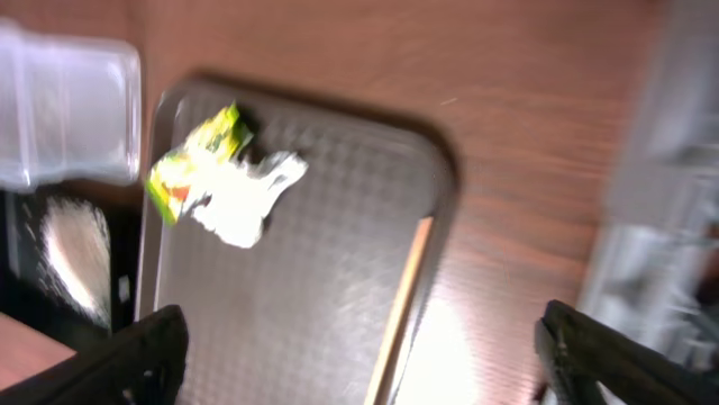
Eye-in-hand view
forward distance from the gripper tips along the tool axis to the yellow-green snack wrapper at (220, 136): 25.9cm
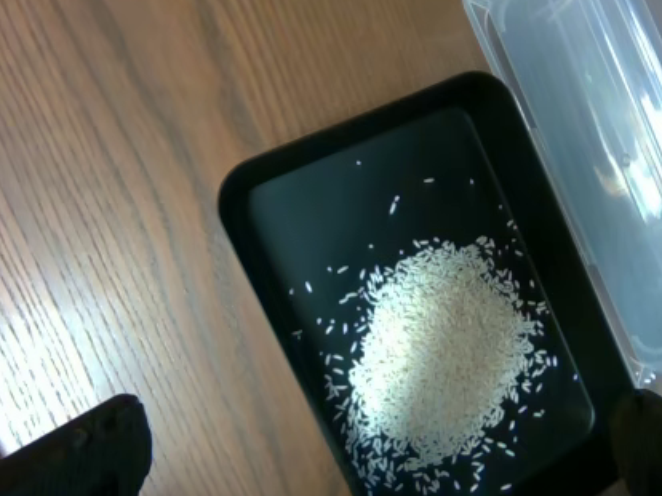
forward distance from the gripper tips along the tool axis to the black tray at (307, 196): 22.0cm
